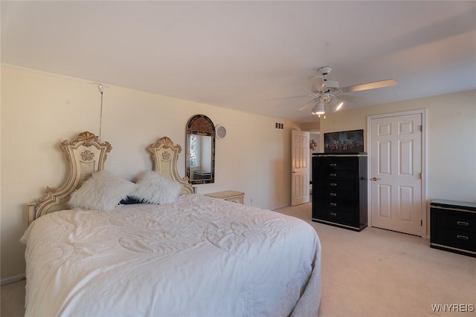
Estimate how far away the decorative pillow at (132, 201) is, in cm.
274.0
